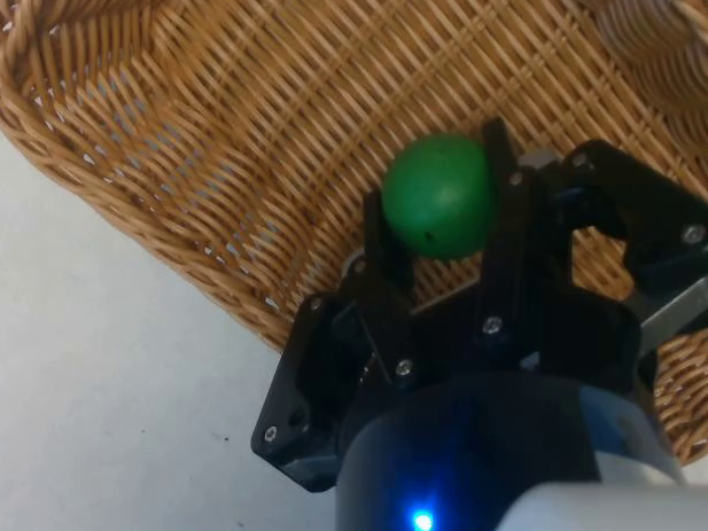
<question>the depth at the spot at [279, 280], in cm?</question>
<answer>27.1 cm.</answer>
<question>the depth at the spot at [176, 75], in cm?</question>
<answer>26.8 cm.</answer>
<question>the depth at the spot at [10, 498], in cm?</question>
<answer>40.8 cm.</answer>
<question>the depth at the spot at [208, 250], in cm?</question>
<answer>25.9 cm.</answer>
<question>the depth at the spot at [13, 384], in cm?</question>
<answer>36.3 cm.</answer>
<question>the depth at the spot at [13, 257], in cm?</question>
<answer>32.4 cm.</answer>
